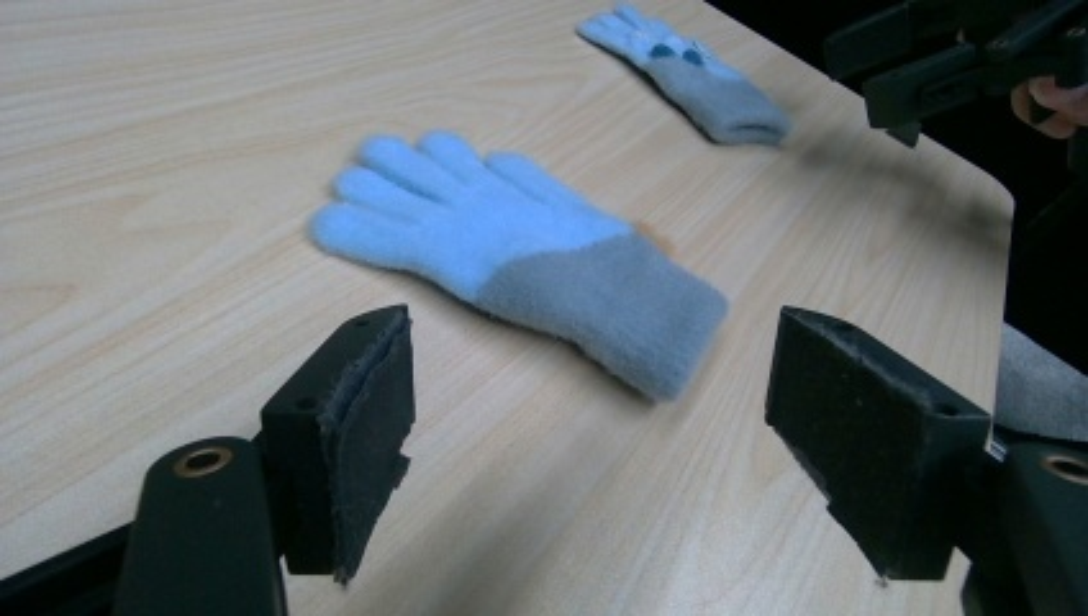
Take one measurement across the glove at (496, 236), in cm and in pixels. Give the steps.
Physical size: about 13.0 cm
Endpoints: (352, 170), (711, 334)
Size in the image = sqrt((711 - 352)^2 + (334 - 170)^2) = 395 px
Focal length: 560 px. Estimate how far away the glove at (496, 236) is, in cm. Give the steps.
Distance = focal length * physical size / size in the image = 560 * 13.0 / 395 = 18.4 cm
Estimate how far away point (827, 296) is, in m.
0.235
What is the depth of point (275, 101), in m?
0.206
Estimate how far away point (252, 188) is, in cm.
17.7
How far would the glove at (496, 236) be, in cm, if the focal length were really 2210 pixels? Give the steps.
Distance = focal length * physical size / size in the image = 2210 * 13.0 / 395 = 72.7 cm
